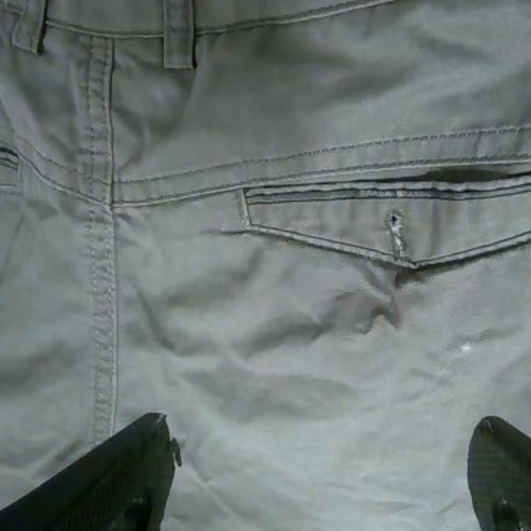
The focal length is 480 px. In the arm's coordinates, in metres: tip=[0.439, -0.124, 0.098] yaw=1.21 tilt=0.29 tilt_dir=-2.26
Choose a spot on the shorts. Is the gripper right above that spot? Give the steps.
Shorts: pixel (368, 295)
Where the gripper would land: (393, 268)
Gap right in the image ≈ -0.010 m
Gap up in the image ≈ -0.013 m
Image right, in the arm's axes = (cos(yaw), sin(yaw)) = (cos(1.21), sin(1.21)) = (0.353, 0.936)
Image up, in the arm's axes = (-sin(yaw), cos(yaw)) = (-0.936, 0.353)
Move = gap right × image right + gap up × image up = -0.010 × (0.353, 0.936) + (-0.013) × (-0.936, 0.353) = (0.009, -0.014) m
Goal = tip + move = (0.439, -0.124) + (0.009, -0.014) = (0.448, -0.138) m
Distance to move = √(0.009² + (-0.014)²) = 0.017 m
Lined up (within 0.02 m)? 0.017 < 0.02, so yes
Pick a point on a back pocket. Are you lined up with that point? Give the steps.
Back pocket: pixel (444, 199)
Where the gripper would land: (393, 268)
Gap right in the image ≈ 0.017 m
Gap up in the image ≈ 0.029 m
Image right, in the arm's axes = (cos(yaw), sin(yaw)) = (cos(1.21), sin(1.21)) = (0.353, 0.936)
Image up, in the arm's axes = (-sin(yaw), cos(yaw)) = (-0.936, 0.353)
Move = gap right × image right + gap up × image up = 0.017 × (0.353, 0.936) + 0.029 × (-0.936, 0.353) = (-0.021, 0.026) m
Goal = tip + move = (0.439, -0.124) + (-0.021, 0.026) = (0.418, -0.098) m
Distance to move = √((-0.021)² + 0.026²) = 0.033 m
Lined up (within 0.02 m)? 0.033 ≥ 0.02, so no
